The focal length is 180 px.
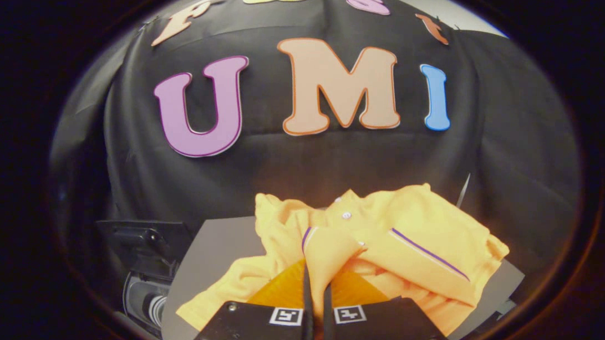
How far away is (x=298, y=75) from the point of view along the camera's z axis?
0.369m

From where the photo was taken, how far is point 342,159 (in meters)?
0.472

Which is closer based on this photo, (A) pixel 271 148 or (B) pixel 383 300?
(B) pixel 383 300

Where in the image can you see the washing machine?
[146,269]

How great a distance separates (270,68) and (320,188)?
389 mm

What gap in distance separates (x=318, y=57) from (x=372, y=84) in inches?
6.18

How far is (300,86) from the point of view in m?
0.382

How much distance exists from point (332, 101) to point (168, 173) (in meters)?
0.521

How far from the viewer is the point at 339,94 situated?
1.291 feet

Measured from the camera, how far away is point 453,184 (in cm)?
59.2

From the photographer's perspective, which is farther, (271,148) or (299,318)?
(271,148)

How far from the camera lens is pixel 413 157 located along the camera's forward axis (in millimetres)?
504

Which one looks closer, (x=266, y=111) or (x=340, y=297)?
(x=340, y=297)

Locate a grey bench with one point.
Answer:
(215,257)

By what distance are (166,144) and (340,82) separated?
1.691ft

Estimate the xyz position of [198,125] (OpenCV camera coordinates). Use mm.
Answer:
(-282, -143, 423)

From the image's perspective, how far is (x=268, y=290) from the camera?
83 mm

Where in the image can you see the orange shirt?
(404,241)

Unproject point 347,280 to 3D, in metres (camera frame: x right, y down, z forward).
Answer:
(0.028, 0.082, 0.094)

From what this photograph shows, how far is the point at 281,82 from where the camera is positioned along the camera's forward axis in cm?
38.9
